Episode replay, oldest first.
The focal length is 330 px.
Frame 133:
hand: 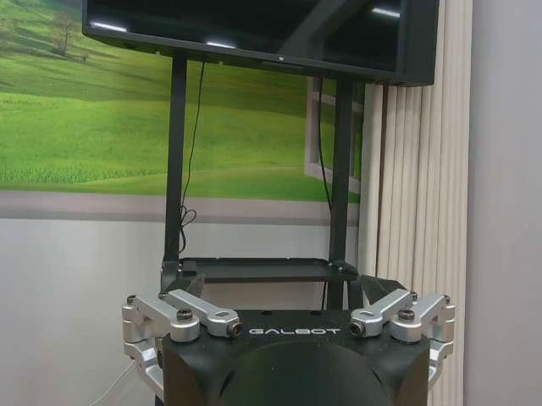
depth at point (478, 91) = 45in
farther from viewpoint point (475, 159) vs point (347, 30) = point (475, 159)
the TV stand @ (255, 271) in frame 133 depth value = 36in
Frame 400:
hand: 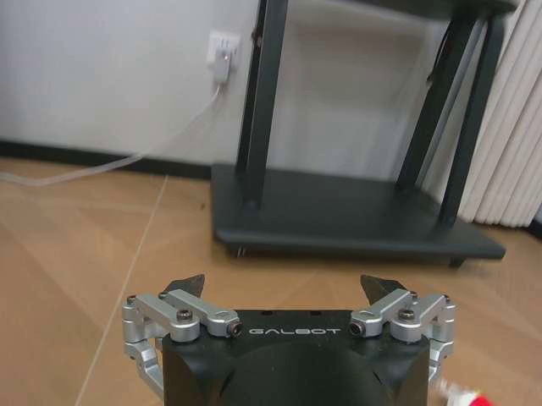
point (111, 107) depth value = 37in
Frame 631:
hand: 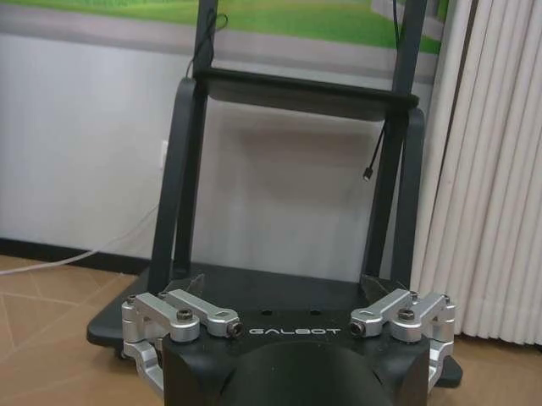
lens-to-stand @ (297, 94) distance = 29in
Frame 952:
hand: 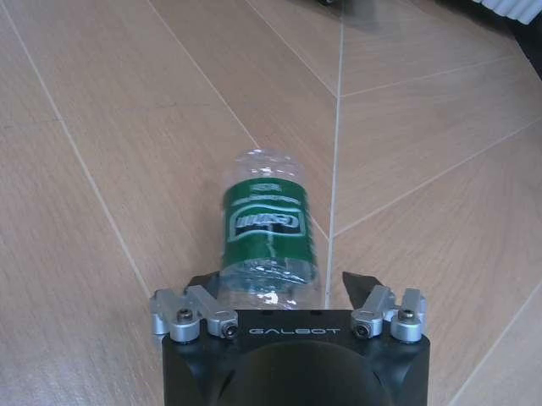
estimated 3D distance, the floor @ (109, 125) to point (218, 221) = 5in
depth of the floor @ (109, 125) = 10in
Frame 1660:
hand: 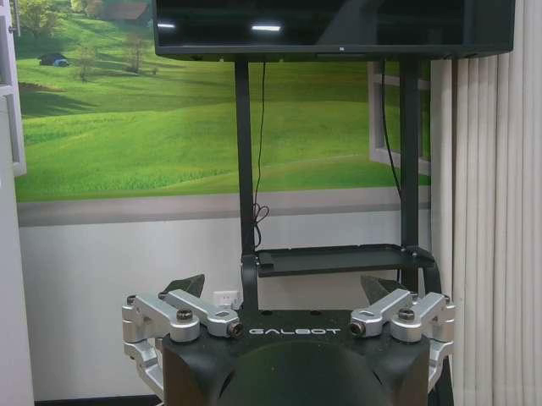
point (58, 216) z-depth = 44in
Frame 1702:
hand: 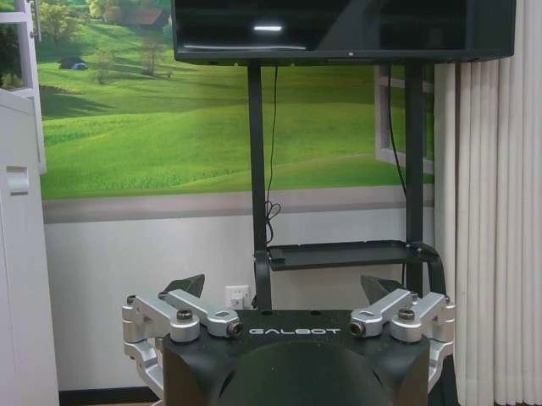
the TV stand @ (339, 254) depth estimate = 40in
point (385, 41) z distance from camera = 36in
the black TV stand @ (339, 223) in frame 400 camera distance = 30in
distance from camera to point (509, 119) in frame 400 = 37in
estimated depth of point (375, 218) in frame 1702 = 47in
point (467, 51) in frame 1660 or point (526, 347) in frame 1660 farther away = point (526, 347) in frame 1660
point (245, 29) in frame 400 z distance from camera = 35in
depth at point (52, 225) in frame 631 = 41in
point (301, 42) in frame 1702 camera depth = 35in
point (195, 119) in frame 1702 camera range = 45in
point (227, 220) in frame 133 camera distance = 44in
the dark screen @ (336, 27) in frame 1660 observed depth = 34in
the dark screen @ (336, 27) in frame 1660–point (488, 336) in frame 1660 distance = 41in
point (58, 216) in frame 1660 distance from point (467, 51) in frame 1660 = 53in
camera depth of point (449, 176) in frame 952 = 15in
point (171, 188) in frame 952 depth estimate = 10in
